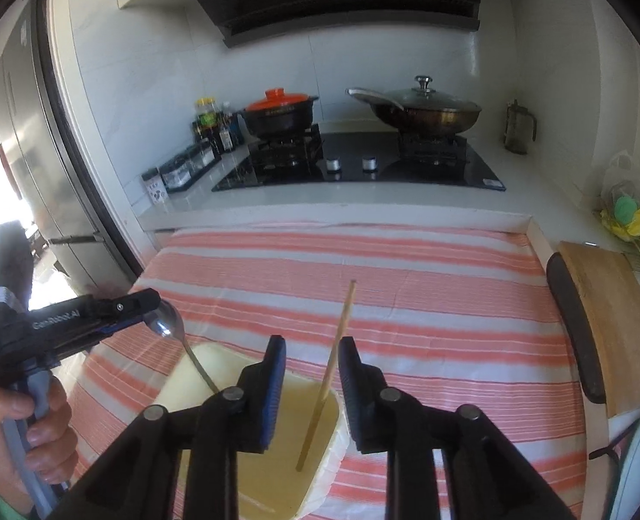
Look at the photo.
Query: Does the point at [466, 124] lie beyond 20 cm of the camera? Write 1 for yes and 0 for no.
Result: 1
Query: Quick check: how far is the point at [428, 336] from the seasoning bottles at pixel [212, 121]? Reply in plain English.
Result: Estimated: 100.9 cm.
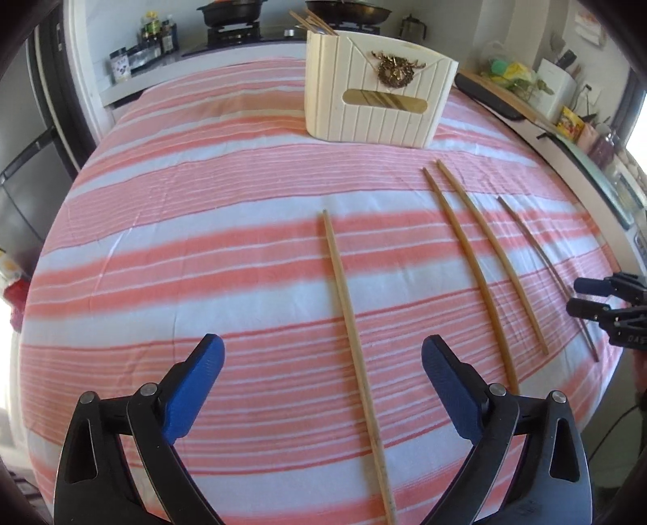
Query: Does the cream utensil holder at pixel [380, 105] lie beyond 50 cm of the camera? Write 1 for yes and 0 for no.
Result: 0
Query: Quick check: how far is the pink-striped cloth at pixel [201, 250] from the point at [319, 380]? Reply in plain English.
Result: Estimated: 11.9 cm.
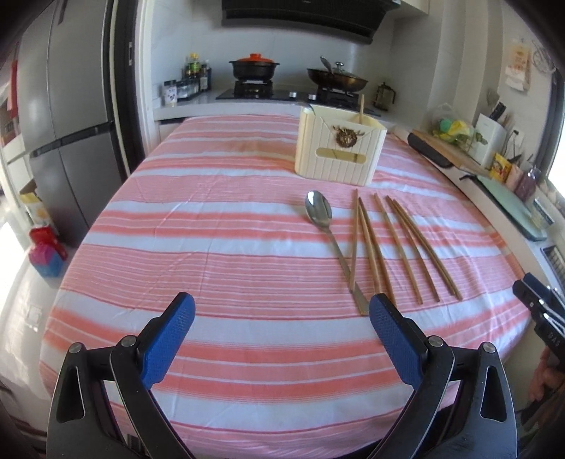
Query: Does the cream utensil holder at pixel [339, 148] lie beyond 60 cm of the camera? Write 1 for yes and 0 for no.
Result: 0
Query: Quick check: how far is the point at [302, 329] from the metal spoon at pixel [320, 214]? Reply in plain English.
Result: Estimated: 16.7 cm.
